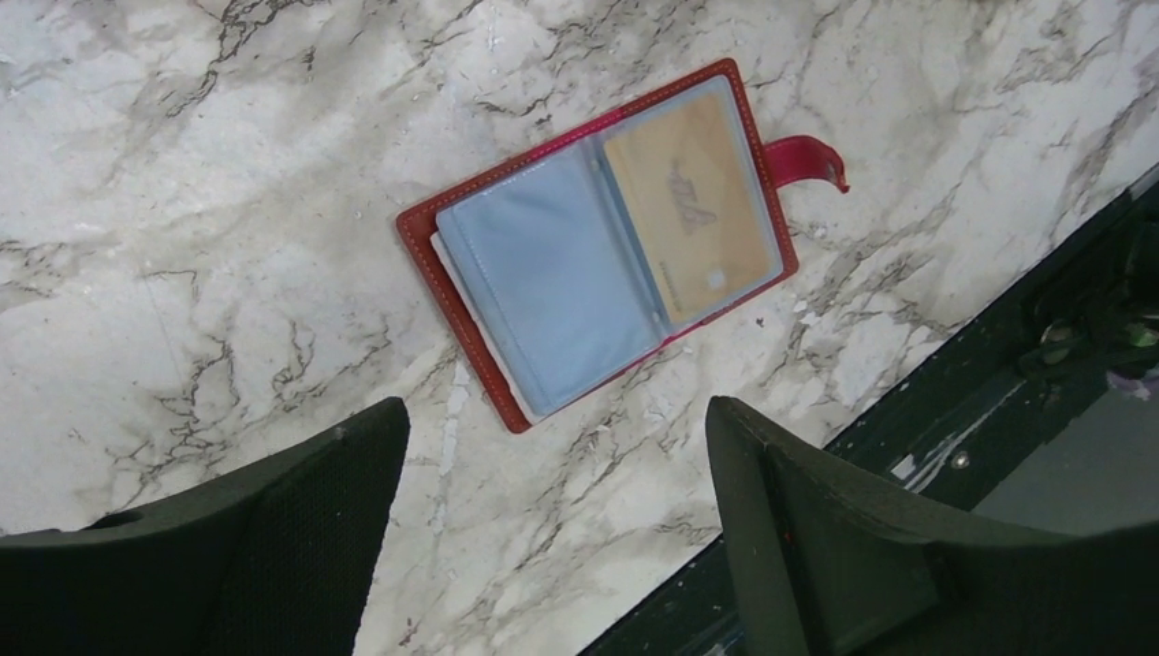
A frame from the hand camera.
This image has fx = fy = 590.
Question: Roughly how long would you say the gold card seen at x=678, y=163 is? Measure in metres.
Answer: Approximately 0.09 metres.

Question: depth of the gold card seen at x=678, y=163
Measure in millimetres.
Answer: Approximately 247 millimetres.

